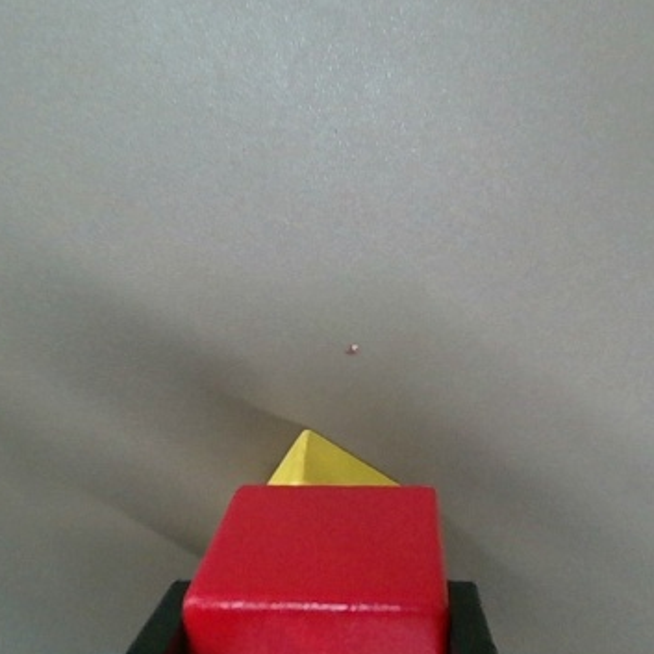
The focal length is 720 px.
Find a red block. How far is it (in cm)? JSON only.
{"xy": [317, 595], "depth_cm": 13.6}
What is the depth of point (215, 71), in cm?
21.9
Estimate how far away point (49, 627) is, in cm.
25.1
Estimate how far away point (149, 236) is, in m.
0.23
